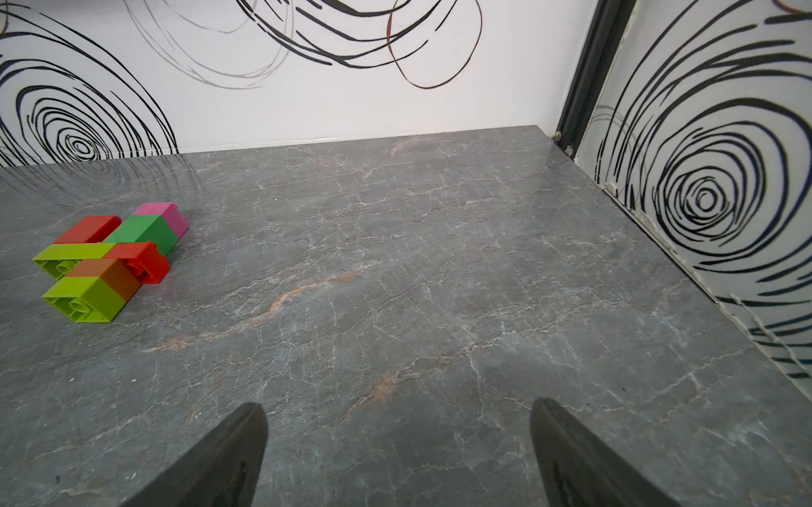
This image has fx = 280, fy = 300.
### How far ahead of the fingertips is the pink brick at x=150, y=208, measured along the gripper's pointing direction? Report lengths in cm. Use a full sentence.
Projected onto the approach axis, the distance from the fingertips to the pink brick at x=150, y=208 comes to 21 cm.

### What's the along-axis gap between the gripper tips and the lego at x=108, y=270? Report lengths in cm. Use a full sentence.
In the pointing direction, the distance still to close between the jaws and the lego at x=108, y=270 is 14 cm.

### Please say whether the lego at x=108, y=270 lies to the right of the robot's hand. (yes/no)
No

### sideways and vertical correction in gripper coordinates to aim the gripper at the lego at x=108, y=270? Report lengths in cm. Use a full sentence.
Aligning the claw with the lego at x=108, y=270 in the gripper's frame takes 24 cm to the left and 3 cm down.

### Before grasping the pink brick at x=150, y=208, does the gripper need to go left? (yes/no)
Yes

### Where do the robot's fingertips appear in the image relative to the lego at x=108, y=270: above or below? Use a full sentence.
In the image, the robot's fingertips are below the lego at x=108, y=270.

